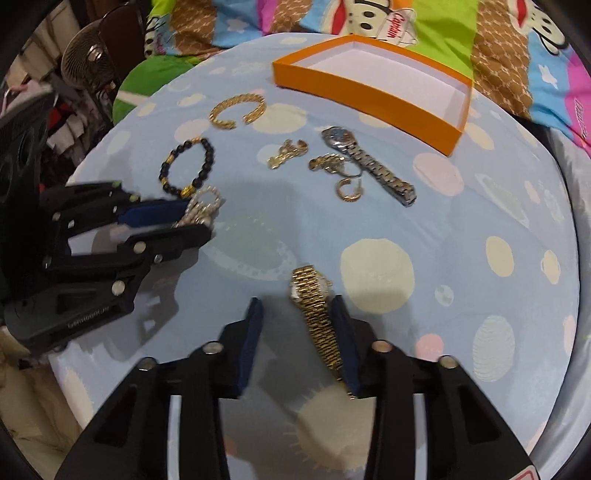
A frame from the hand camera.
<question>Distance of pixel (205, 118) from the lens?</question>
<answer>around 207 mm</answer>
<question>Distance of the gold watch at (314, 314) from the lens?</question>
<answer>around 120 mm</answer>
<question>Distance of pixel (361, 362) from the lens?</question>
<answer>around 72 mm</answer>
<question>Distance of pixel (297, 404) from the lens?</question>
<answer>around 104 mm</answer>
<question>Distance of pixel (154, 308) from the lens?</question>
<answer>around 131 mm</answer>
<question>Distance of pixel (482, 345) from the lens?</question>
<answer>around 102 mm</answer>
